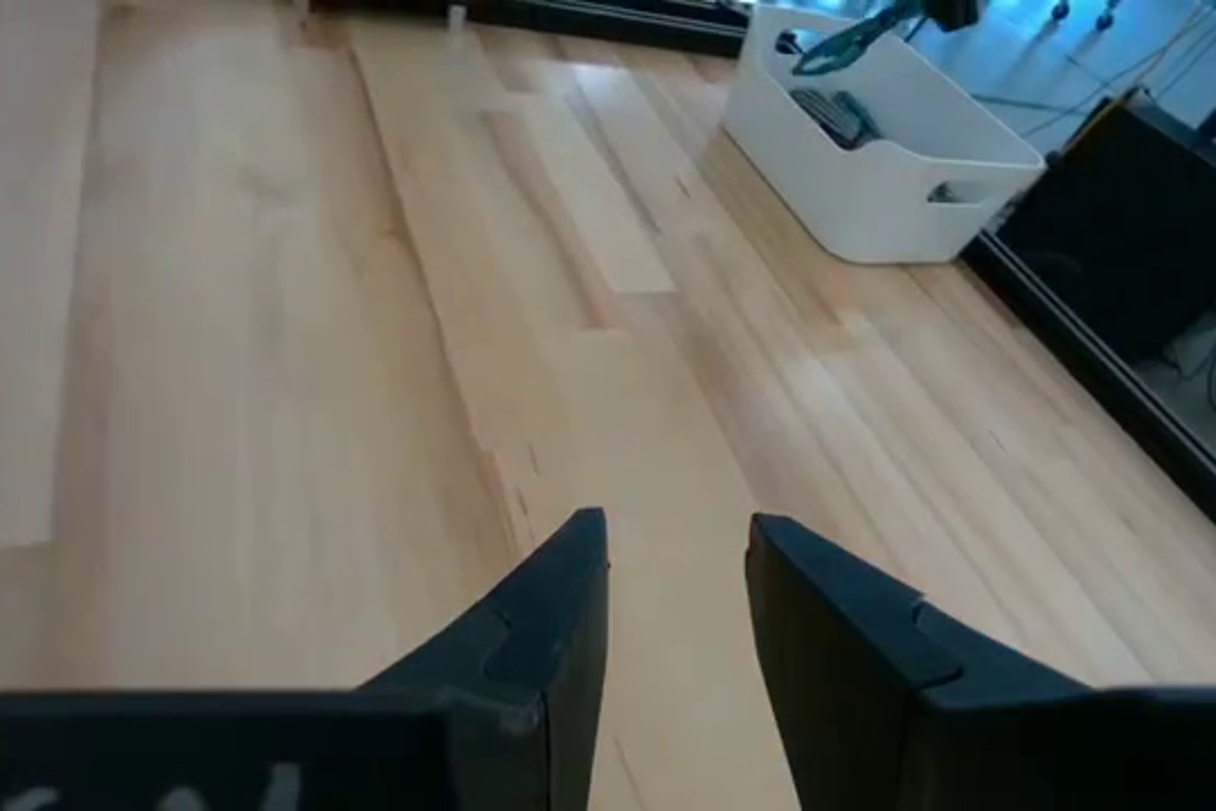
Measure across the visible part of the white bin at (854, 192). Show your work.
Actual span ≈ 20.5 cm
Edges: (744, 46), (974, 234)
Span in pixels = √((974 − 744)² + (234 − 46)²) = 297 px
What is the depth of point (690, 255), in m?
0.42
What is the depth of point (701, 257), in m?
0.42
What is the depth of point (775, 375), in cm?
37.2
